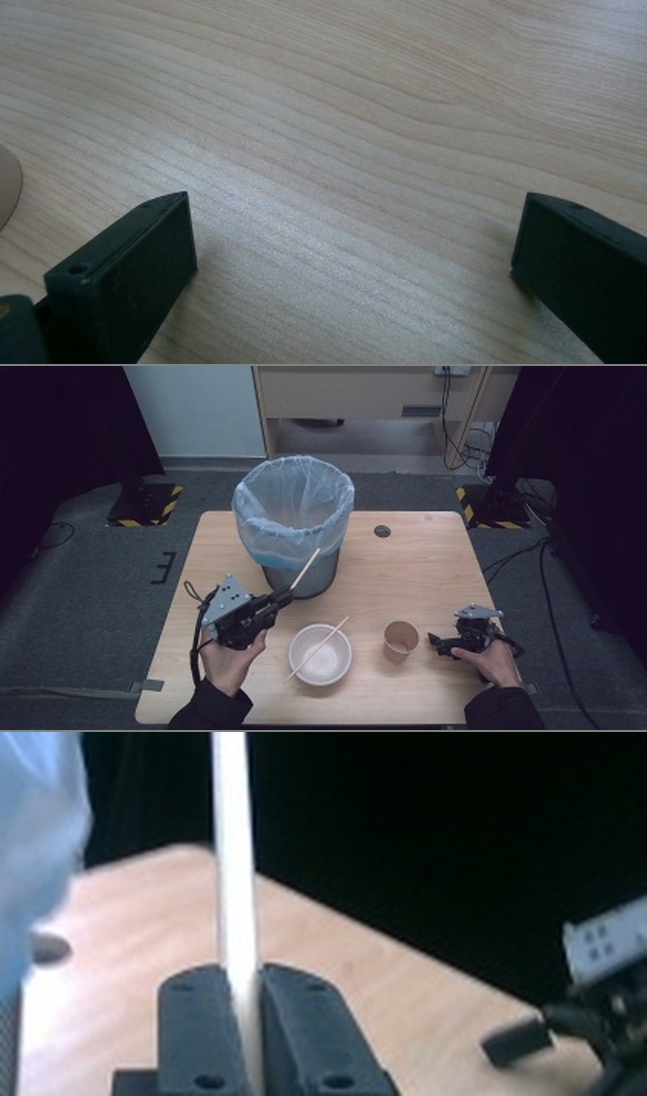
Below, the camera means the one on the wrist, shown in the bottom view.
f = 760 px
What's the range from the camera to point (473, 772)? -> 1.38 meters.
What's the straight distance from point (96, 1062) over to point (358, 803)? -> 1.16 meters.
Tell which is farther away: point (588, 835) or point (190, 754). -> Point (190, 754).
